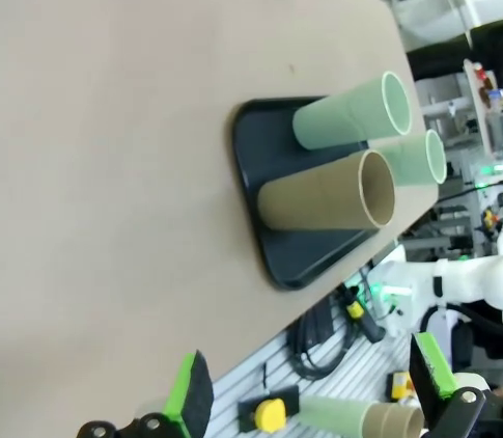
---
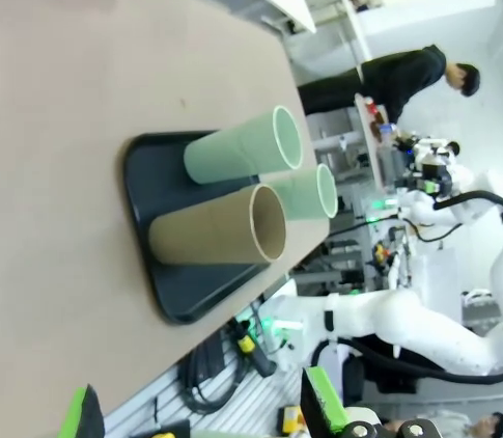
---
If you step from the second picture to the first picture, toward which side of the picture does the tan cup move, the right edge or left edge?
Right edge.
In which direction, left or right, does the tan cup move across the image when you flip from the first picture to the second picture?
Left.
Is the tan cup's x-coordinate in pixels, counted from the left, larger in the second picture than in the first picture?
No.
